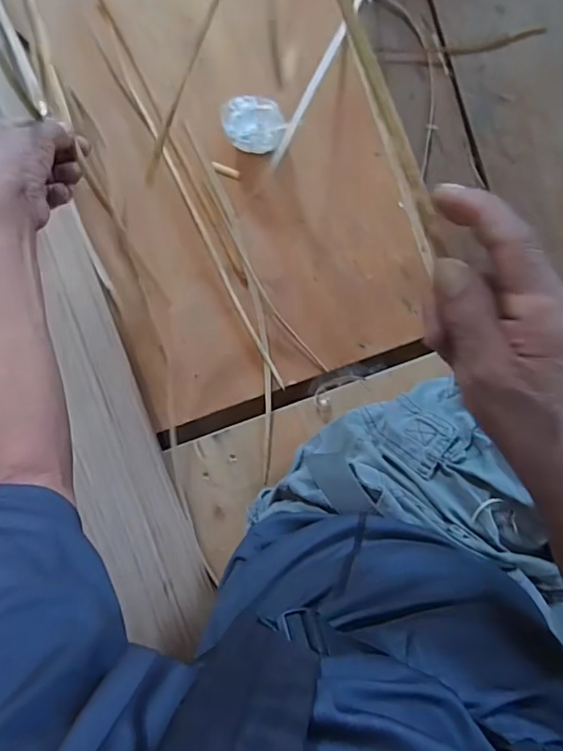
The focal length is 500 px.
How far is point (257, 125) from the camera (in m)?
0.51
